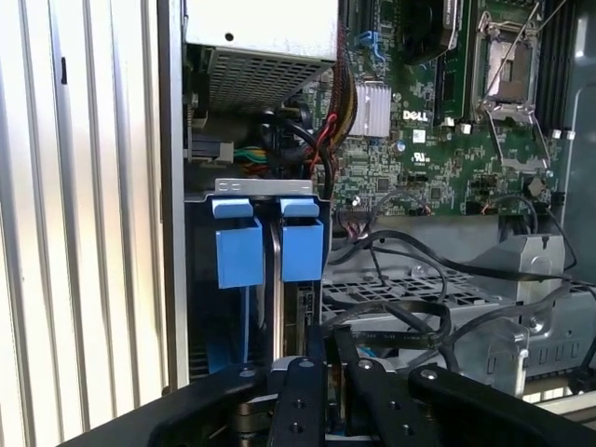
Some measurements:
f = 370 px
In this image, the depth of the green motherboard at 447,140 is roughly 34.9 cm.
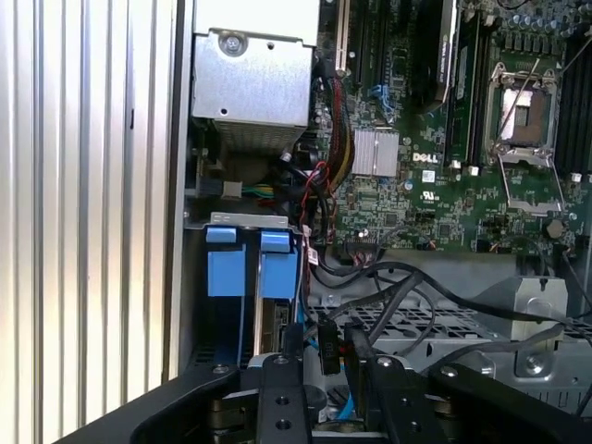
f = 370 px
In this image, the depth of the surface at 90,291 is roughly 35.1 cm.
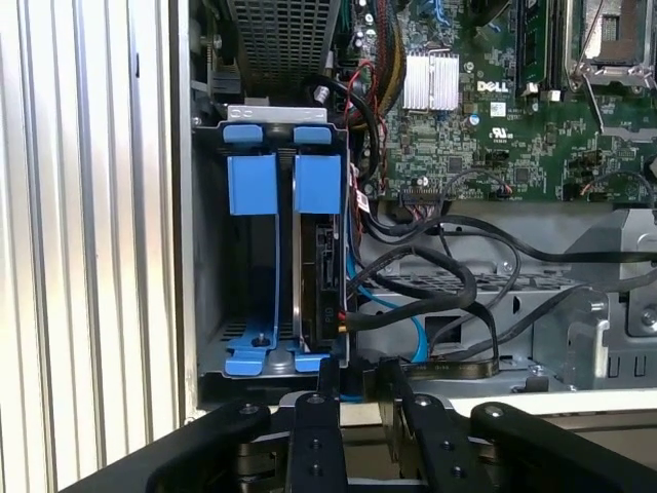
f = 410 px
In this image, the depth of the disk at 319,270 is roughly 19.1 cm.
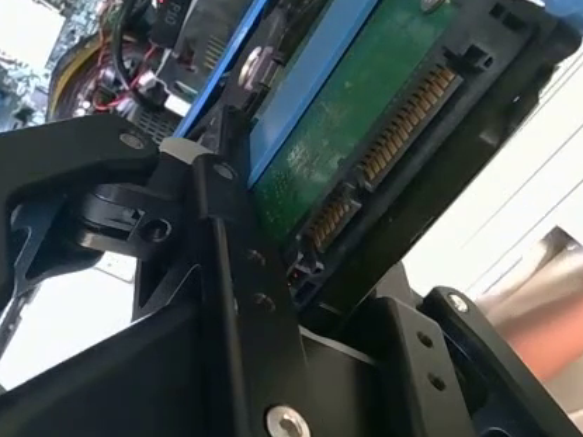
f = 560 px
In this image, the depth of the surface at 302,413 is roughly 7.1 cm.
